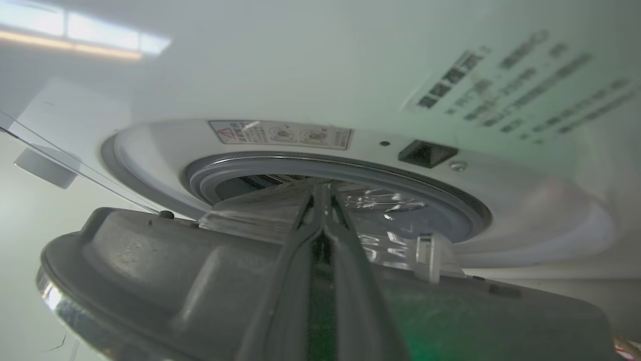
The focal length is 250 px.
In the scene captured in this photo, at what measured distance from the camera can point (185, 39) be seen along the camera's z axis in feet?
0.21

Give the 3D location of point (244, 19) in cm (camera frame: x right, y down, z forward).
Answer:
(-1.8, -3.8, 5.9)

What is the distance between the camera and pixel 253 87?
0.08 m

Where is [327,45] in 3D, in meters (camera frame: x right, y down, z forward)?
(0.002, -0.033, 0.061)

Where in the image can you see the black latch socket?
(427, 153)

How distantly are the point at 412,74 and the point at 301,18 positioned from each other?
0.03 meters

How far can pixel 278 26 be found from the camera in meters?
0.06

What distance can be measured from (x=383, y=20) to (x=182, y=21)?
0.156 ft

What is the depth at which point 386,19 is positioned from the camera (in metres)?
0.05

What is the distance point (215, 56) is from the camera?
0.223 ft

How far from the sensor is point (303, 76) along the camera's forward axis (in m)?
0.07

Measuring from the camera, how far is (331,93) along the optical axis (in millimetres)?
76

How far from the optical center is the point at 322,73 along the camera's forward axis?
7.0cm

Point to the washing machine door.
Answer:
(150, 271)
